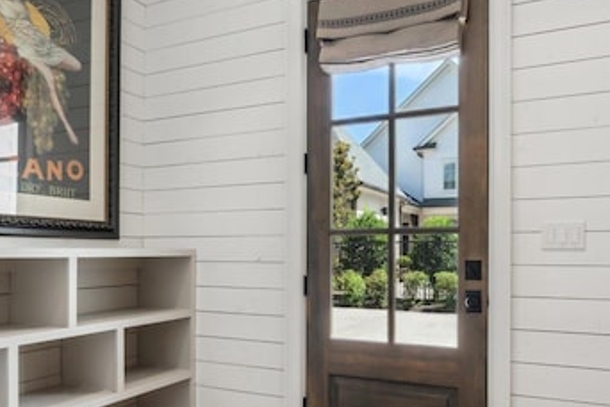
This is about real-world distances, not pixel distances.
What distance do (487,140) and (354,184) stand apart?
64 centimetres

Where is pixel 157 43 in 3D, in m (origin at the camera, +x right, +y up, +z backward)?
(-0.82, 0.88, -3.14)

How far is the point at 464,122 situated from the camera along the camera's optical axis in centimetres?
228

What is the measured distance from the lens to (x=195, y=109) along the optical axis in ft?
9.77

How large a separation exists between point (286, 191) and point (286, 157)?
0.55 ft

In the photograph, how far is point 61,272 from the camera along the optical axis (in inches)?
87.8

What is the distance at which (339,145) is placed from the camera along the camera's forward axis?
2.58 m

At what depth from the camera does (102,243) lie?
280 cm

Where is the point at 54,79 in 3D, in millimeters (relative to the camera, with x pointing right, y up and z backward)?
(-1166, 567, -2627)

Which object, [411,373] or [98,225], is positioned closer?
[411,373]

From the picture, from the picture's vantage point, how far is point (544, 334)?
2039mm

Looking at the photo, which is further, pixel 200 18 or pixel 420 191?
pixel 200 18

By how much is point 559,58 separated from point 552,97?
154 mm

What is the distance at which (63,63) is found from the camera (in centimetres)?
268

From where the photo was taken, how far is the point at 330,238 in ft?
8.35

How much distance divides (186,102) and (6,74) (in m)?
0.87

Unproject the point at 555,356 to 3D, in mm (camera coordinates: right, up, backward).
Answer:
(1000, -608, -2013)

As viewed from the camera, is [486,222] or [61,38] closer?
[486,222]

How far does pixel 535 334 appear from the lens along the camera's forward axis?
6.74 feet

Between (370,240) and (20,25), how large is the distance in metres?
1.81

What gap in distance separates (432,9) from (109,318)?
2.00 metres
